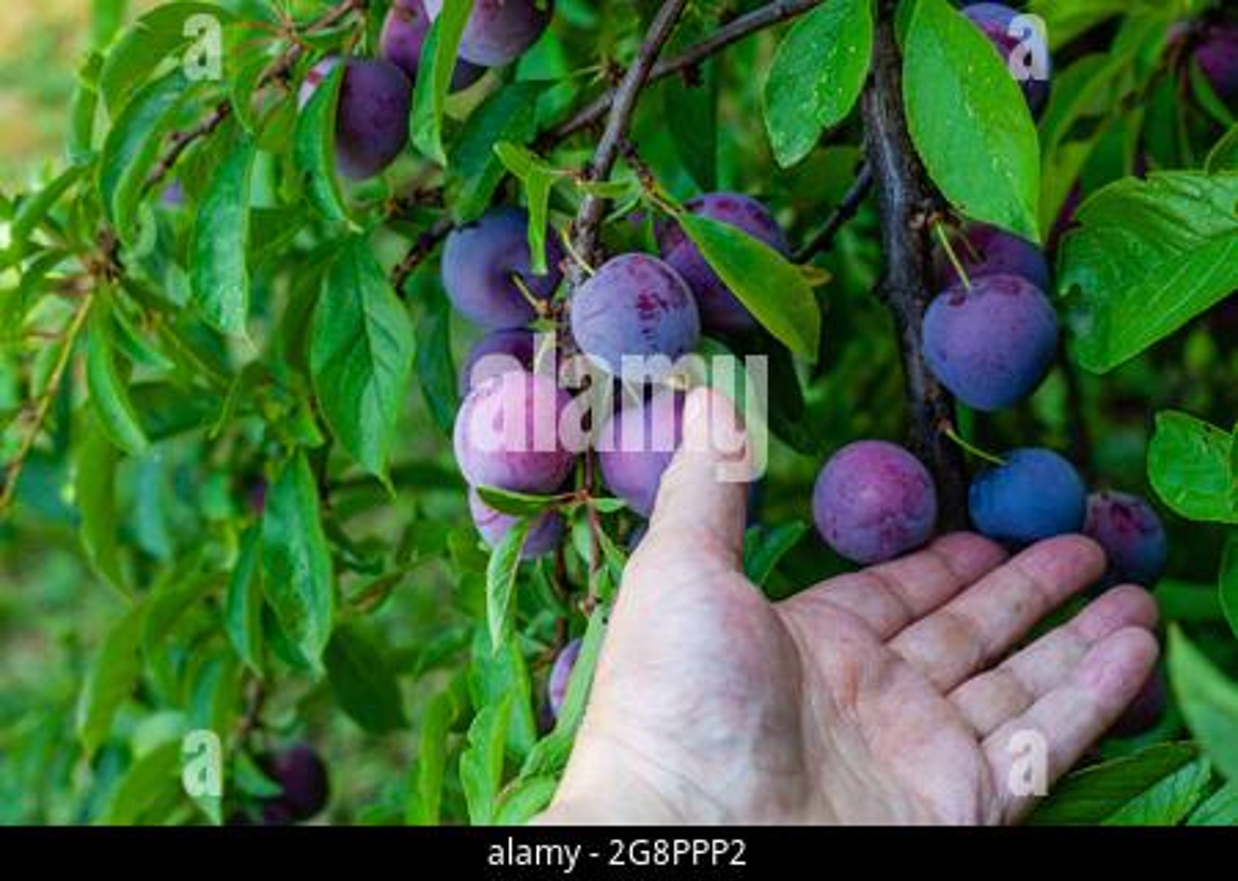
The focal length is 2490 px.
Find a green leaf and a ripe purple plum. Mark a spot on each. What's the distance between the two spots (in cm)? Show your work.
Green leaf: pixel (361, 356), depth ≈ 72.8 cm
Ripe purple plum: pixel (702, 271), depth ≈ 69.8 cm
Difference across the image ≈ 10.1 cm
Depth difference = 72.8 − 69.8 = 3.0 cm
Total distance = √(difference across the image² + depth difference²) = √(10.1² + 3.0²) = 10.5 cm
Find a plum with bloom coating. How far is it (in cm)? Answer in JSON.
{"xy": [991, 340], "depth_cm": 70.7}
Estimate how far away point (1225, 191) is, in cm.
66.2
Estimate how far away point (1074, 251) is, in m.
0.704
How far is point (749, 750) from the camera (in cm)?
63.5
